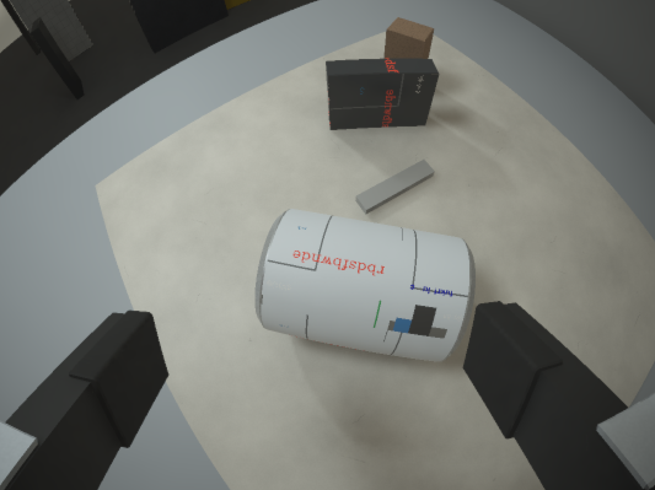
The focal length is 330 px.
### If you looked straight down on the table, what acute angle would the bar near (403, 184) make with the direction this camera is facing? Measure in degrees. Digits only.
64

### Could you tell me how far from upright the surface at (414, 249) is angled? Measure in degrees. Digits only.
69

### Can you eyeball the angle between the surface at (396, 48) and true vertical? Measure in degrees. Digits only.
0

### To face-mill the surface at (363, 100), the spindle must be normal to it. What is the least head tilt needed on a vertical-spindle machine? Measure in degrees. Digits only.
90

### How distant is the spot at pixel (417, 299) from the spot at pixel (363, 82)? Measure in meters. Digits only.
0.171

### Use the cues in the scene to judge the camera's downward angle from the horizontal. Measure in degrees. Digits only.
68

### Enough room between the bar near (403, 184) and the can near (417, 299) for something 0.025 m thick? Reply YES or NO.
YES

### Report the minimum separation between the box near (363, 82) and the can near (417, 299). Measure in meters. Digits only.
0.107

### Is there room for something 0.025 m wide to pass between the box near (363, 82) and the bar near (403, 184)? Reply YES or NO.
YES

